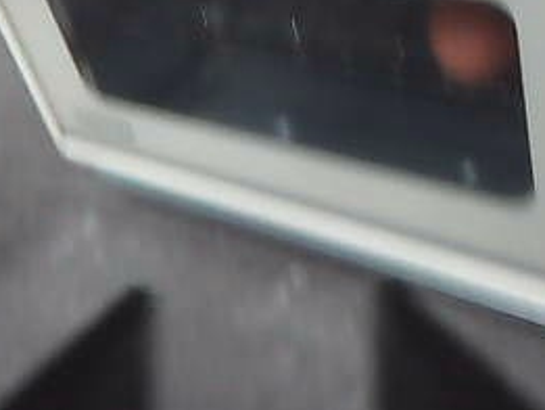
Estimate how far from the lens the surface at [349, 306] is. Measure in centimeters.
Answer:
41.5
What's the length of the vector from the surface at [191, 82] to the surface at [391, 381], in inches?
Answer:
17.2
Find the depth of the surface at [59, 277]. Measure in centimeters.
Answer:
46.8
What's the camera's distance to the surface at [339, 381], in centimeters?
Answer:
39.0
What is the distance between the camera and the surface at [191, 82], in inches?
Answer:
21.1
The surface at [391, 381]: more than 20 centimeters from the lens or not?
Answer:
no
